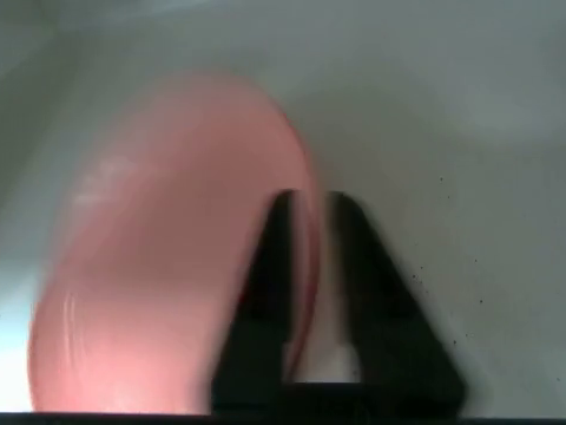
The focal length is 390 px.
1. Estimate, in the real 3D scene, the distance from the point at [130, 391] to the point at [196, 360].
3.3 centimetres
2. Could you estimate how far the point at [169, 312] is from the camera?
16.7 centimetres
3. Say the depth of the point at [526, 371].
13.0 centimetres
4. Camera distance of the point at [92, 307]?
18.3 centimetres
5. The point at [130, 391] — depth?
15.7 centimetres
